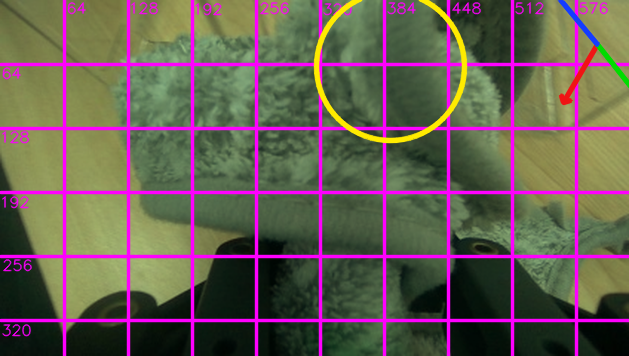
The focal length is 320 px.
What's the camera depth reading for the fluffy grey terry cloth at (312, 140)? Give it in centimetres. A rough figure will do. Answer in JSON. {"result_cm": 7}
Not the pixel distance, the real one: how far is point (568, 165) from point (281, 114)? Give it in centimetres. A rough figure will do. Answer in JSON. {"result_cm": 16}
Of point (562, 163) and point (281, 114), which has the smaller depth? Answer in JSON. {"result": "point (281, 114)"}
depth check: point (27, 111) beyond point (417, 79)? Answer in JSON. {"result": true}
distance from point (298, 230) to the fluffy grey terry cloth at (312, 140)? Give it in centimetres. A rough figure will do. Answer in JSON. {"result_cm": 2}
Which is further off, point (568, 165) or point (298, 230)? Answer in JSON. {"result": "point (568, 165)"}
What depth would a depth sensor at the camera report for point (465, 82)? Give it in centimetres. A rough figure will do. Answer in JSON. {"result_cm": 6}
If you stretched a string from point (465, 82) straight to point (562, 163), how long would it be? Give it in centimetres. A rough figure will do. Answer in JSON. {"result_cm": 13}
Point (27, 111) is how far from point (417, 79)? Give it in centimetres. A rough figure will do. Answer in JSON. {"result_cm": 23}
